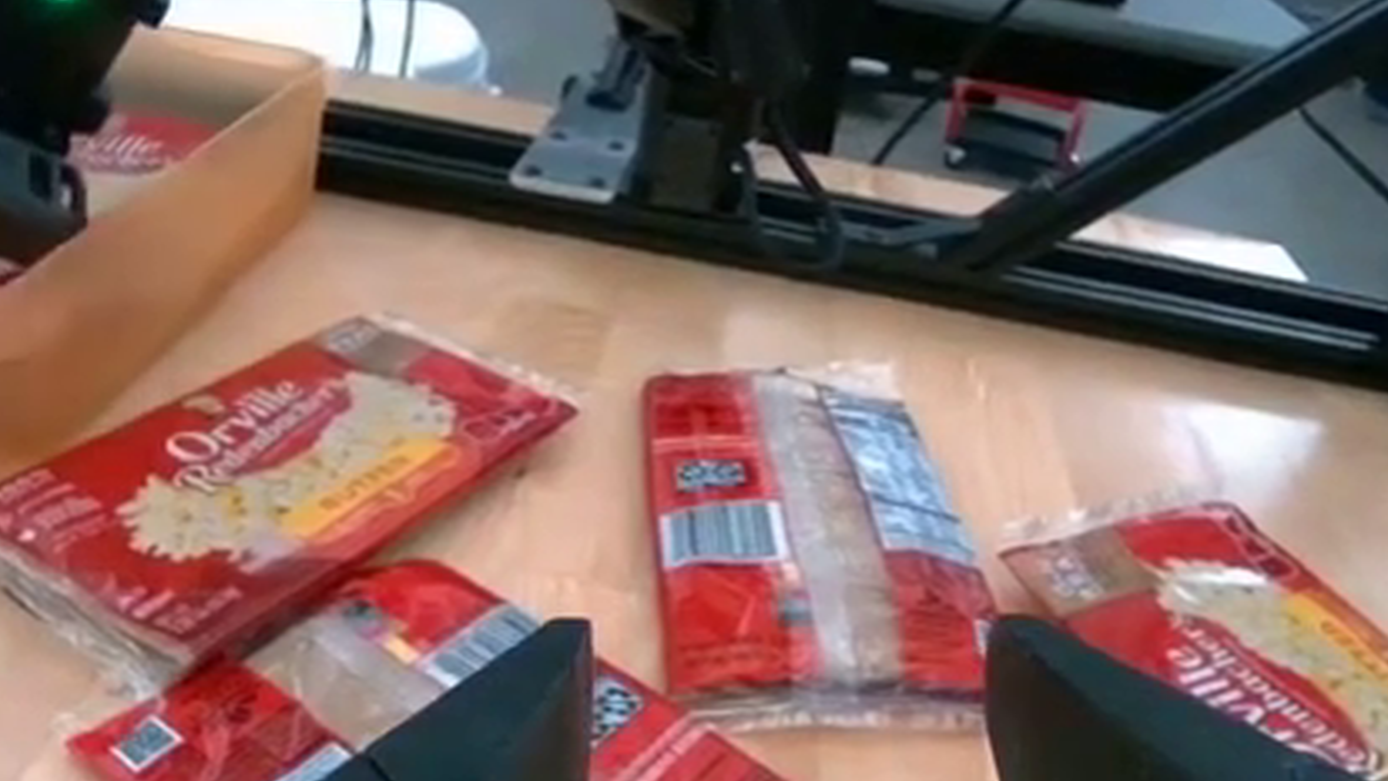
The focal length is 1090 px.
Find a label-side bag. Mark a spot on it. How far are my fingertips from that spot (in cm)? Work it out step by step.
Where the fingertips would meet: at (787, 673), depth ~ 11.0 cm
Label-side bag: at (829, 608), depth ~ 31.6 cm
Forward = object depth - fingertip depth = 31.6 - 11.0 = 20.6 cm
Right of the fingertips ~ 3.2 cm
Down from the fingertips ~ 1.7 cm
Distance = sqrt(forward**2 + right**2 + down**2) = sqrt(20.6**2 + 3.2**2 + 1.7**2) = 20.9 cm
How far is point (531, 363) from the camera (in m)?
0.427
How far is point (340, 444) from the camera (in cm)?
34.5
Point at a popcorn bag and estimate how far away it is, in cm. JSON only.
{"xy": [165, 541], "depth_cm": 29.8}
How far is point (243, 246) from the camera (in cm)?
43.8
